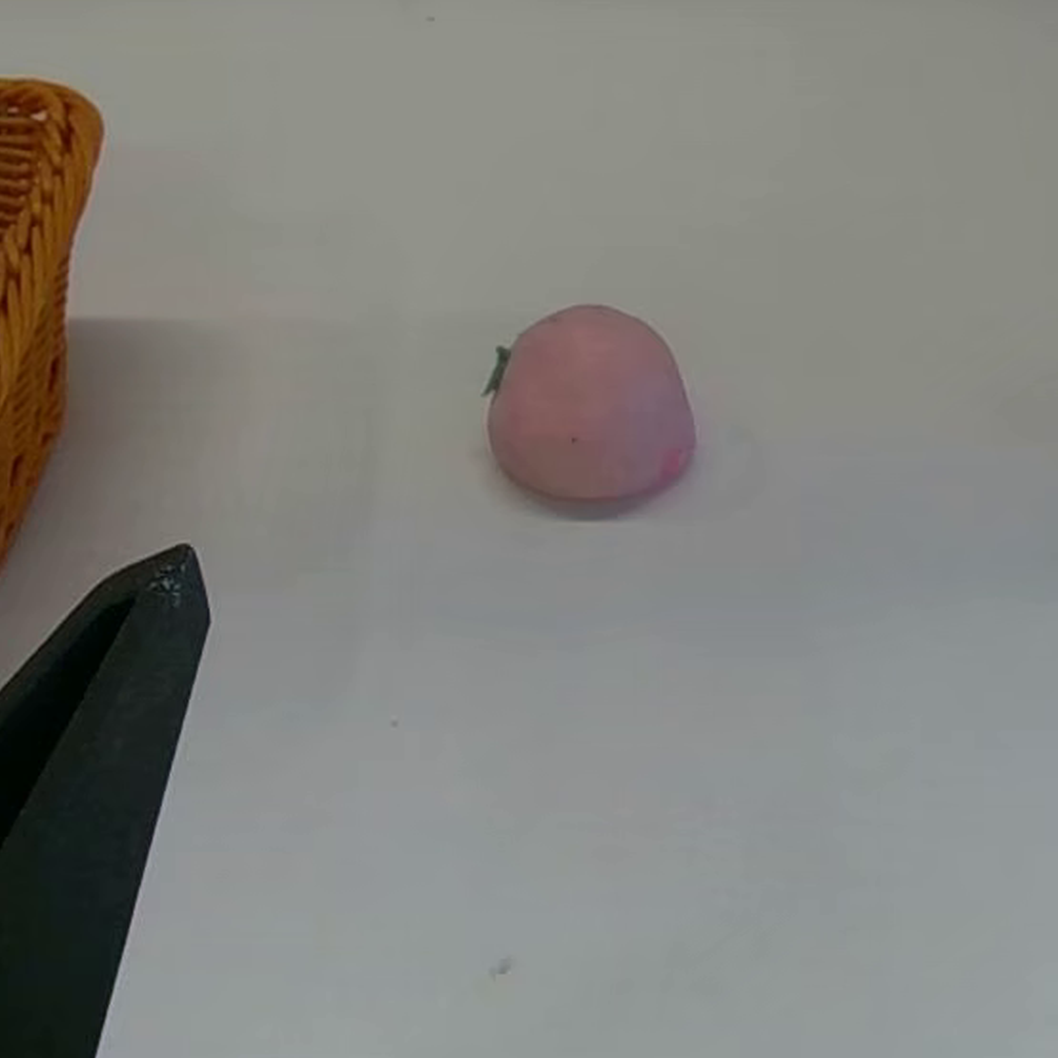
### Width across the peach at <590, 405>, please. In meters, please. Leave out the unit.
0.068

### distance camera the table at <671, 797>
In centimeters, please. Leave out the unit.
34.1

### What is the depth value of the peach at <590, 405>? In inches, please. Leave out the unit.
15.3

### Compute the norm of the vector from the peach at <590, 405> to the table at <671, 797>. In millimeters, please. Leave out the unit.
128

